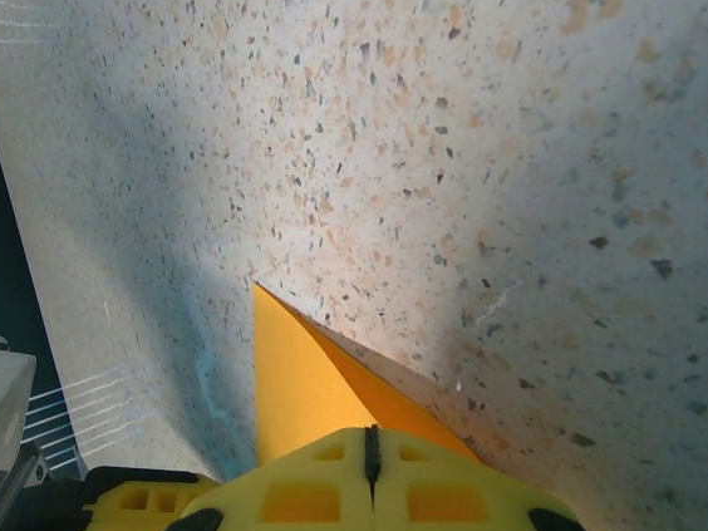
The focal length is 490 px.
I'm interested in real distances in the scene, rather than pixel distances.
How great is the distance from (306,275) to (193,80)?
71 mm

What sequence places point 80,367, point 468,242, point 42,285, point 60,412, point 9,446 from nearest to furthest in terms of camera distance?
point 468,242 < point 9,446 < point 80,367 < point 42,285 < point 60,412

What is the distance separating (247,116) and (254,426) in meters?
0.11

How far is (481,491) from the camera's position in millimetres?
67

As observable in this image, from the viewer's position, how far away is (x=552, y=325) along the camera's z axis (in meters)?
0.07

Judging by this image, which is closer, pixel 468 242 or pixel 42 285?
pixel 468 242

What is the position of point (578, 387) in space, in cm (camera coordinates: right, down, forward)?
(3.5, 1.9, 7.4)

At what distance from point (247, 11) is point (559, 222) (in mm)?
90

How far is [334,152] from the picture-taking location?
0.346 feet

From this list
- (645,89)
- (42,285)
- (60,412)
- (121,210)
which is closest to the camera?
(645,89)

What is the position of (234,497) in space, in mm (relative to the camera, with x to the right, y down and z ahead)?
(-16, 31, 66)

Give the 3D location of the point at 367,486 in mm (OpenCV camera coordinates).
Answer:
(2, 31, 68)

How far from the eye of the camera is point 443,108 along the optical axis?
8.1 cm

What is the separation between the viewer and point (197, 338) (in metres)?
0.20

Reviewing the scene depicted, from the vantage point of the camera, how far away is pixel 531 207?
0.07 meters

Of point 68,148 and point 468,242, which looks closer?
point 468,242

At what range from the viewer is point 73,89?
0.25 meters

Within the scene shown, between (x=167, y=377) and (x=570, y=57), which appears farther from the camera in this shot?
(x=167, y=377)

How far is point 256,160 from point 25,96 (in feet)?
1.02

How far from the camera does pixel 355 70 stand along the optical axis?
95 mm

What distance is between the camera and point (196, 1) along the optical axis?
5.32 inches

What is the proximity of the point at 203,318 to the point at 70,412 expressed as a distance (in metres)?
0.54
